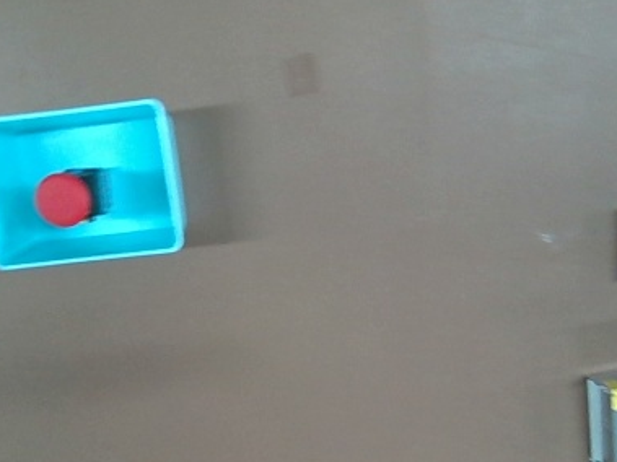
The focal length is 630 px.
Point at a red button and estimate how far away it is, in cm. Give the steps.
Pixel: (65, 199)
Edge pixels: (38, 208), (91, 190)
Apparent size = sqrt((91 - 38)**2 + (208 - 190)**2) = 56 px
Actual size ~ 3.9 cm
Depth = focal length * actual size / apparent size = 630 * 3.9 / 56 = 43.9 cm
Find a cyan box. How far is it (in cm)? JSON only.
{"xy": [5, 239], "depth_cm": 48.4}
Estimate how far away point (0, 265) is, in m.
0.471
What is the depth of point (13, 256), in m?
0.488
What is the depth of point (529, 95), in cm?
49.5
